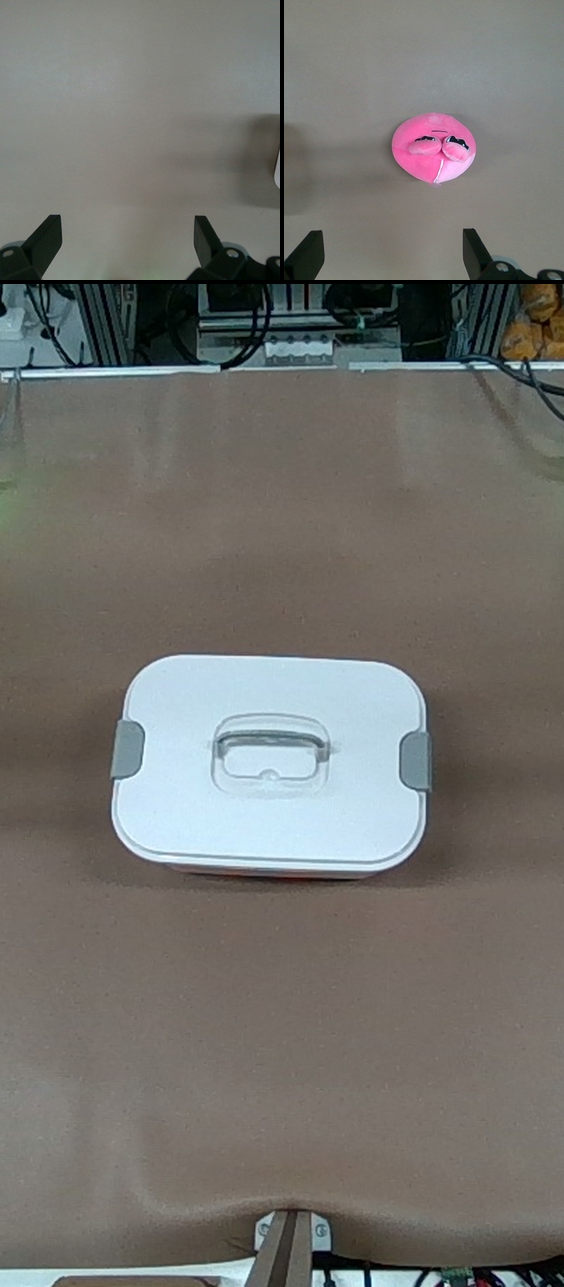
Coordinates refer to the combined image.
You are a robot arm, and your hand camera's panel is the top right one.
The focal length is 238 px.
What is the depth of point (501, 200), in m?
0.635
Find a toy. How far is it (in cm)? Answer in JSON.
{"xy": [433, 147], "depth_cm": 43.6}
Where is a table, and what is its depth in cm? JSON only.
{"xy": [395, 60], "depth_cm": 58.4}
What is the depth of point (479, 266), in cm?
11.5
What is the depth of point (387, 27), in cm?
57.2
